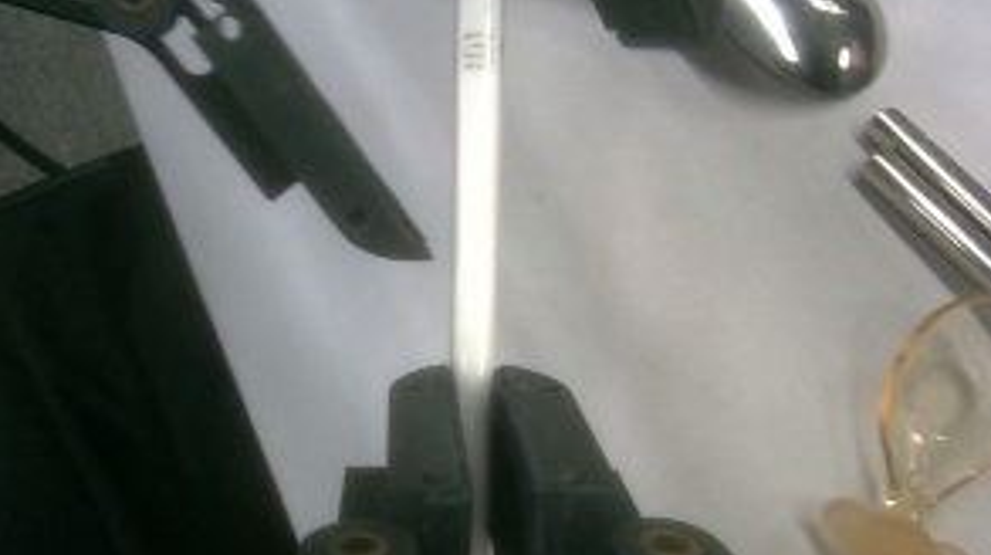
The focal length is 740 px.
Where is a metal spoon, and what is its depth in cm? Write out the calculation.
Location: (799, 11)
Edges: (728, 32), (884, 32)
Size in the image = 884 - 728 = 156 px
Real size: about 3.8 cm
Depth = focal length * real size / size in the image = 740 * 3.8 / 156 = 18.0 cm
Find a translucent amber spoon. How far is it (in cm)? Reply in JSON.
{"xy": [975, 367], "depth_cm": 16.1}
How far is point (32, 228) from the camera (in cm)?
28.5
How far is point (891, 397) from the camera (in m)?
0.161
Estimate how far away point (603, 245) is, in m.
0.180
